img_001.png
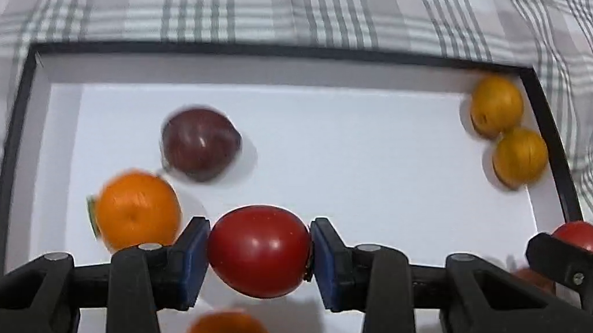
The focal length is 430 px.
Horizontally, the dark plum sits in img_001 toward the left.
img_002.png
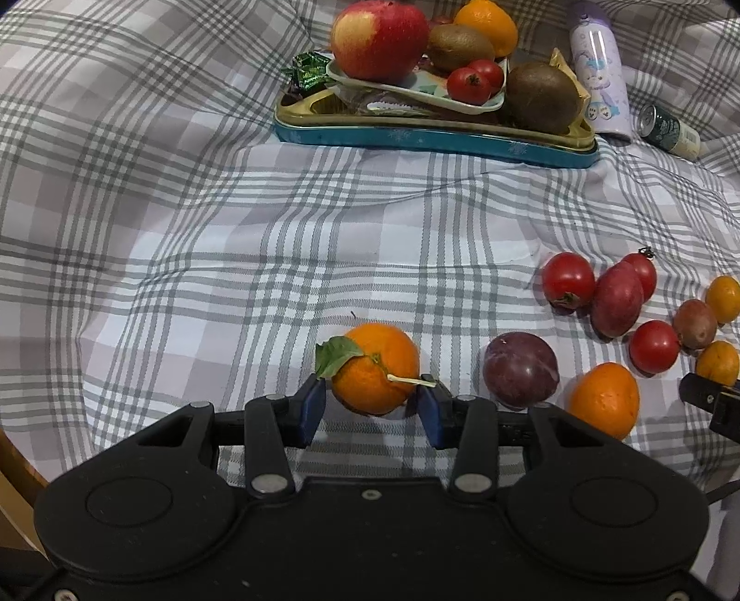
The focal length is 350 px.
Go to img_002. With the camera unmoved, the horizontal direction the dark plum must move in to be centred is left.
